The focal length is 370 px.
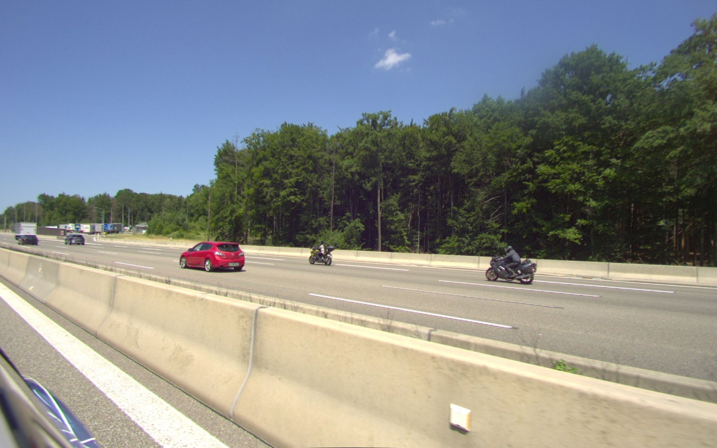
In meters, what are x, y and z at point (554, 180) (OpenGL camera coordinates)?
(22.30, 4.57, -41.20)

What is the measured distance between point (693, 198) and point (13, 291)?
201 feet

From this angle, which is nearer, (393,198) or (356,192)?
(393,198)

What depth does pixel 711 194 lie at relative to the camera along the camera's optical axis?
4459 cm

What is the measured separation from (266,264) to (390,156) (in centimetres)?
5292

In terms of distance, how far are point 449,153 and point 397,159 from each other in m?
13.5

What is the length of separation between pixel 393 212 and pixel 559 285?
165 feet

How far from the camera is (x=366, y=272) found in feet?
69.6

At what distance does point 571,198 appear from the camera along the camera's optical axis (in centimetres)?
4748

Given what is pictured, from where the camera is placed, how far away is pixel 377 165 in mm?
58279

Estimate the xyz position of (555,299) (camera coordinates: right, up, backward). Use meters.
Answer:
(6.34, -2.34, -11.70)

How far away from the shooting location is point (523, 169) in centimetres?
4254

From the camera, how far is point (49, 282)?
311 inches

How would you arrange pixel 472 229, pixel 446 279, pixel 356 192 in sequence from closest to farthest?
pixel 446 279 → pixel 472 229 → pixel 356 192

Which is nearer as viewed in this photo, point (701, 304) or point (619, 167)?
point (701, 304)

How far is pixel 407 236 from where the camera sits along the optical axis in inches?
2665

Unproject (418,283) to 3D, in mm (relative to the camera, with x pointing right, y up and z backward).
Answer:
(2700, -2456, -15484)

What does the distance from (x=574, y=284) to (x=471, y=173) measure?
38.1m

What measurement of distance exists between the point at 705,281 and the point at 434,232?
45195mm

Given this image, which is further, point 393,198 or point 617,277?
point 393,198

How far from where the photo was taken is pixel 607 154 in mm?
41858

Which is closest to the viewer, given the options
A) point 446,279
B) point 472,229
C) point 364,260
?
point 446,279

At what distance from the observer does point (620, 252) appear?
3979cm
